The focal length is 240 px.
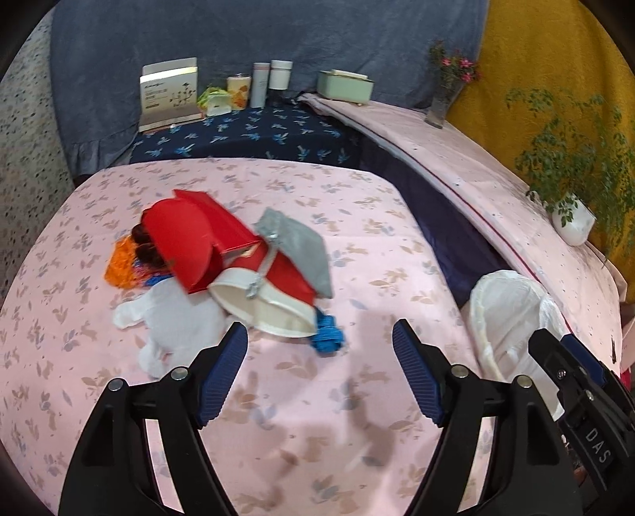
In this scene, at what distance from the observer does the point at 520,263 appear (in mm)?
332

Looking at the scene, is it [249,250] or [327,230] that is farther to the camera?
[327,230]

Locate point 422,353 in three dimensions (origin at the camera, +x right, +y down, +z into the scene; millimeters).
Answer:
(40, 37, 83)

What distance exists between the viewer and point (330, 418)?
6.59 inches

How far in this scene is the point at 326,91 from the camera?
29.63 inches

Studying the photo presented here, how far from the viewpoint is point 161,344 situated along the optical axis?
16.4 cm

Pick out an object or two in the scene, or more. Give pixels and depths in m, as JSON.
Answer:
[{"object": "grey pouch", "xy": [301, 246], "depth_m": 0.217}, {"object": "table", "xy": [357, 222], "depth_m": 0.342}, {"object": "navy cloth", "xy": [254, 134], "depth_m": 0.598}, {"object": "red box", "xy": [206, 242], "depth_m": 0.171}, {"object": "white tissue", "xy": [174, 322], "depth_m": 0.172}, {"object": "bright blue crumpled scrap", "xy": [327, 337], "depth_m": 0.195}]

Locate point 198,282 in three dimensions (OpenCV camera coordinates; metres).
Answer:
(-0.089, 0.018, 0.164)

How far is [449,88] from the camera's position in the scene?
2.584 ft

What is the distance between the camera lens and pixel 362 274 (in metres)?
0.278

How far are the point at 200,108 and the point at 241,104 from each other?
17.3 centimetres

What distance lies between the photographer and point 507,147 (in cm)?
76.4

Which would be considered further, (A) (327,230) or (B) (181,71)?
(B) (181,71)

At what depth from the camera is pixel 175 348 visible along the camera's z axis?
0.548 ft

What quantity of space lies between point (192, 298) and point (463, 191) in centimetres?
50.3

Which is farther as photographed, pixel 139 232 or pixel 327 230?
pixel 327 230

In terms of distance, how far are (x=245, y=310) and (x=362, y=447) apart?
15.1cm

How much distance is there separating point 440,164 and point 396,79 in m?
0.769
